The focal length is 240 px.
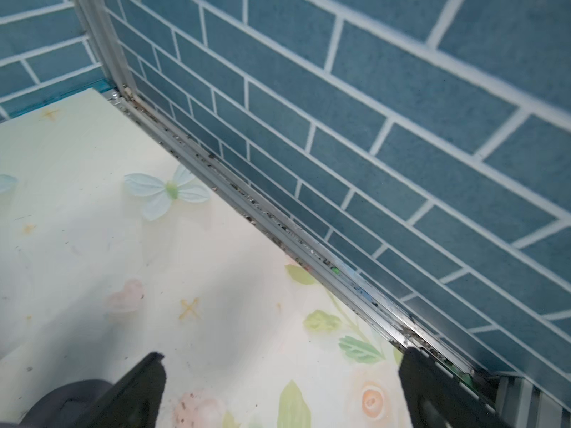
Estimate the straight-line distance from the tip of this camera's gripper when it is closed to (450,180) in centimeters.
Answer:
17.8

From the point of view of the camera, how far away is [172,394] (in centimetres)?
21.2

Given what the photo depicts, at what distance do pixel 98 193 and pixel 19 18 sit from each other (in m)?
0.260

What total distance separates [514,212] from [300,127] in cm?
18.5

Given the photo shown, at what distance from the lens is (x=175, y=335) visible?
0.238 meters

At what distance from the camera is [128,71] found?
1.472 feet

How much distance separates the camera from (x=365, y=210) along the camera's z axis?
268 mm

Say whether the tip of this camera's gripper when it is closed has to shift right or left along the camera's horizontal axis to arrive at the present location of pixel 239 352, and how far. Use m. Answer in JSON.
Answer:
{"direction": "left", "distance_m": 0.043}

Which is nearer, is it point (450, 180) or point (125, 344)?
point (450, 180)

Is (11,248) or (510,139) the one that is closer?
(510,139)

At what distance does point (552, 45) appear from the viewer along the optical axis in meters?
0.121

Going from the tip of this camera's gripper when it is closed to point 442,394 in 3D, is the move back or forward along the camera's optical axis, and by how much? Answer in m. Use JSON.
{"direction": "back", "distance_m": 0.023}

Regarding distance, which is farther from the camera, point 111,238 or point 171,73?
point 171,73

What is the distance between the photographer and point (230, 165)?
16.25 inches

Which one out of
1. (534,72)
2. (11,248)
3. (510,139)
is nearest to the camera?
(534,72)

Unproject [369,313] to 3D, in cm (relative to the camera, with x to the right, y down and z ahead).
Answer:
(10.2, 11.4, 29.5)

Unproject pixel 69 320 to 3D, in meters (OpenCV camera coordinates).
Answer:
(-0.216, 0.100, 0.230)

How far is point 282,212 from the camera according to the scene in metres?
0.393

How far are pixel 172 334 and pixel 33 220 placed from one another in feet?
0.716

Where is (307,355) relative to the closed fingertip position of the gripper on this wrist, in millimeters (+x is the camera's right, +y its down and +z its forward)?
(26, 84, 156)

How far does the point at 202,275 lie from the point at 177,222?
0.249 feet

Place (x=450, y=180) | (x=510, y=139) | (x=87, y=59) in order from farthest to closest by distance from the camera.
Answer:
(x=87, y=59) > (x=450, y=180) > (x=510, y=139)

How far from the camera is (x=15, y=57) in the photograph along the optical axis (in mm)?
351

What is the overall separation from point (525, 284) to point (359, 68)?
8.18 inches

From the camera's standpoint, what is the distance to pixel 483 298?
0.770 feet

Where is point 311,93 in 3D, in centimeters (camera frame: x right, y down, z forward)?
(2.3, -10.2, 22.5)

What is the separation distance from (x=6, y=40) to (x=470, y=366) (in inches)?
29.42
